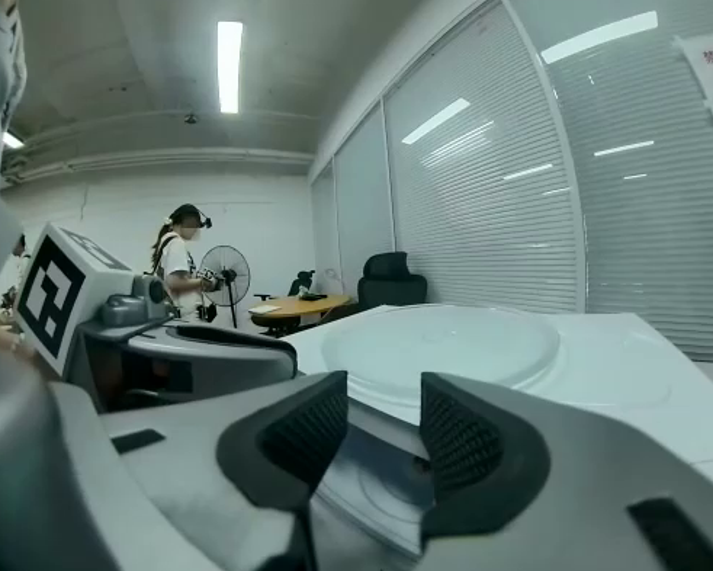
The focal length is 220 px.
the depth at pixel 564,342? No need to be exact. Tell me briefly. Answer: About 16 cm.
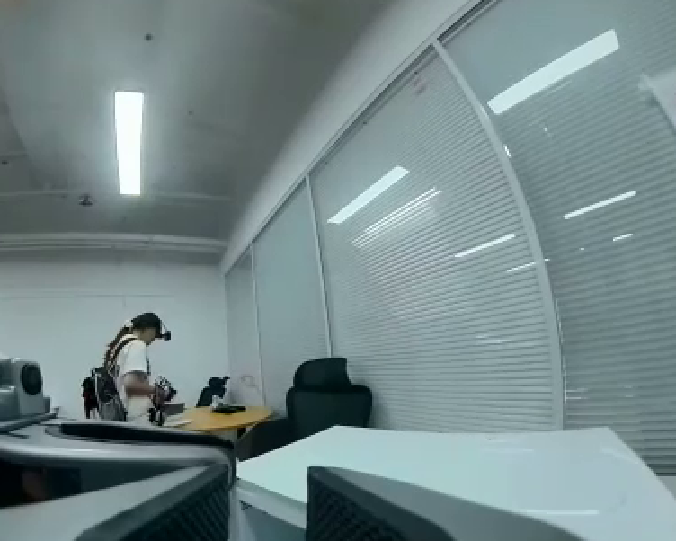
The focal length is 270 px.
the depth at pixel 493,232? No need to be exact. Tell me briefly. Answer: About 89 cm.
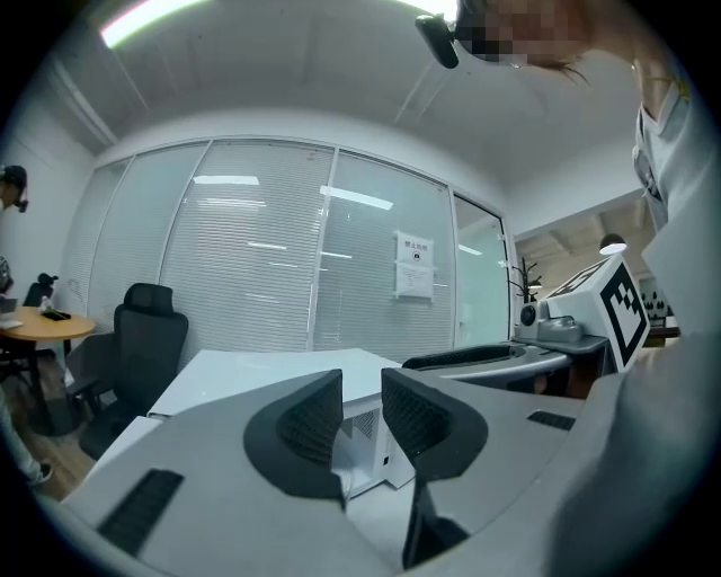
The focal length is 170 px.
the depth at pixel 341,238? No need to be exact. Tell me briefly. Answer: About 105 cm.
